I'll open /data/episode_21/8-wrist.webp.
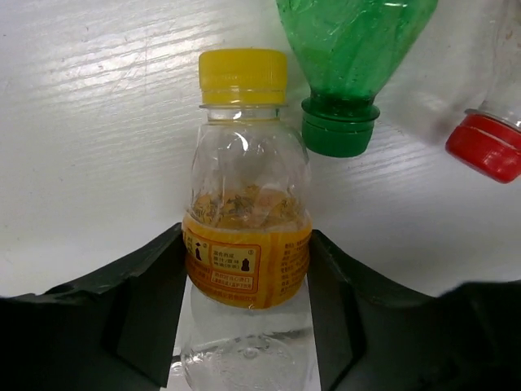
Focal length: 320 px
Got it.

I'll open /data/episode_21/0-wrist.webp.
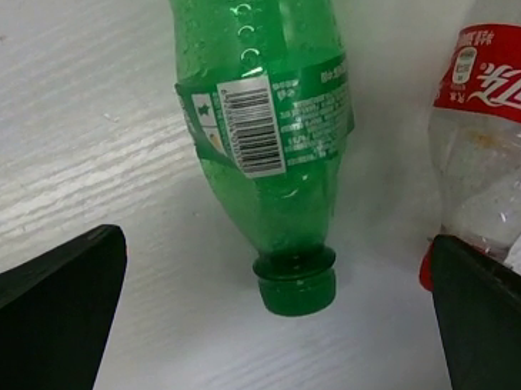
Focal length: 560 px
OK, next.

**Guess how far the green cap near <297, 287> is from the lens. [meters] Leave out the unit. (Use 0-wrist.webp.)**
0.208

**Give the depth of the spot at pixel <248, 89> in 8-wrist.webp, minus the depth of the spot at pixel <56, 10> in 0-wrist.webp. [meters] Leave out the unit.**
-0.116

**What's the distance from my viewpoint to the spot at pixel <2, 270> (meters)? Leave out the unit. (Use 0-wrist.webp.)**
0.236

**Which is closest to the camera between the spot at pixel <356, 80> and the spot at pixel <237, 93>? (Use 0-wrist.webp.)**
spot at pixel <237, 93>

